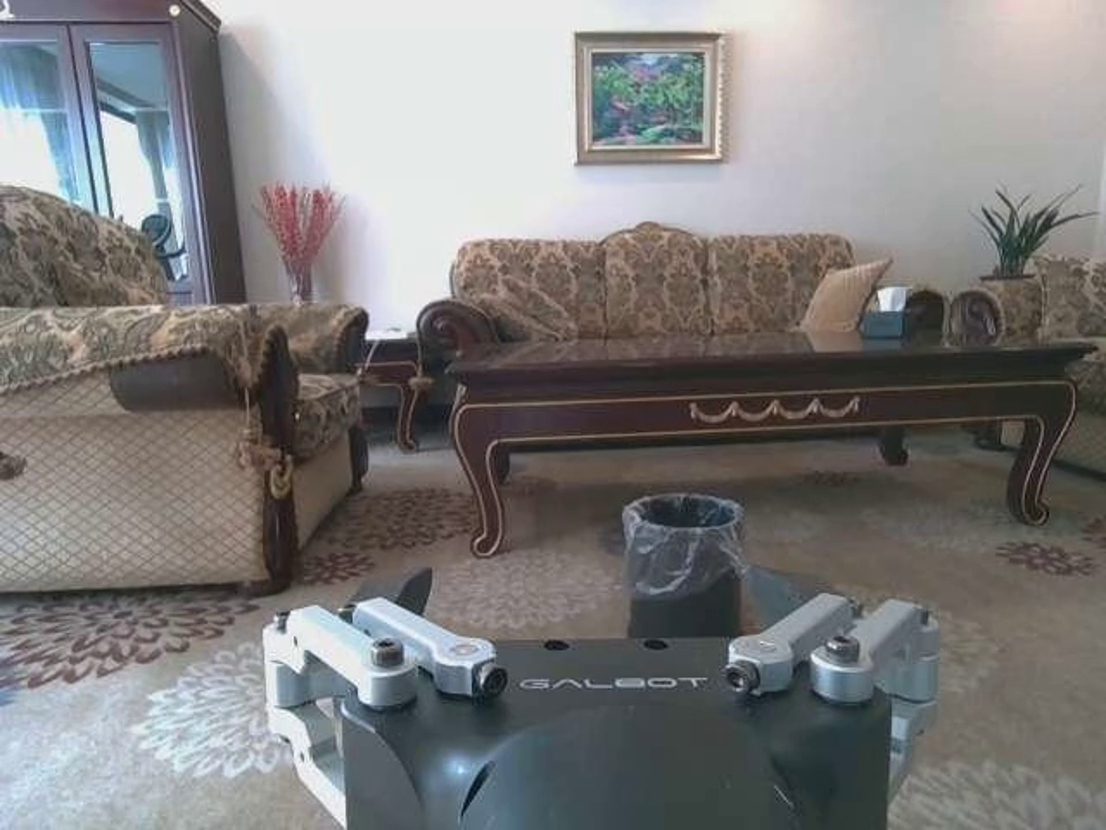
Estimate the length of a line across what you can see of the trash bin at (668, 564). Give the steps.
True size ~ 21.3 cm
Endpoints: (626, 566), (743, 563)
Size in pixels = sqrt((743 - 626)**2 + (566 - 563)**2) = 117 px
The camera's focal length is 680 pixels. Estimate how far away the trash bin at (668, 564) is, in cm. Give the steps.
Depth = focal length * true size / size in pixels = 680 * 21.3 / 117 = 123.8 cm
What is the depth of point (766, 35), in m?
3.552
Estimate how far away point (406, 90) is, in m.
3.495
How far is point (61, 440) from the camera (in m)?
1.452
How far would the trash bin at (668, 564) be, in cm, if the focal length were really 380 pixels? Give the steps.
Depth = focal length * true size / size in pixels = 380 * 21.3 / 117 = 69.2 cm
